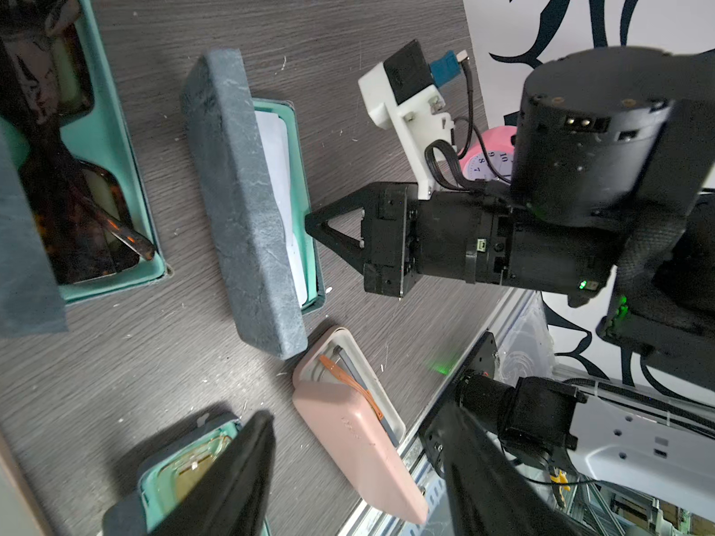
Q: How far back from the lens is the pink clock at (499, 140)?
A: Roughly 363 mm.
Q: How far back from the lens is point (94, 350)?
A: Roughly 180 mm.
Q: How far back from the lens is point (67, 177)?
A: Roughly 151 mm.
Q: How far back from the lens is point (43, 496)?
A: Roughly 170 mm.
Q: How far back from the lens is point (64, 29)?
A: Roughly 153 mm.
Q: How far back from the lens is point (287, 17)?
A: Roughly 245 mm.
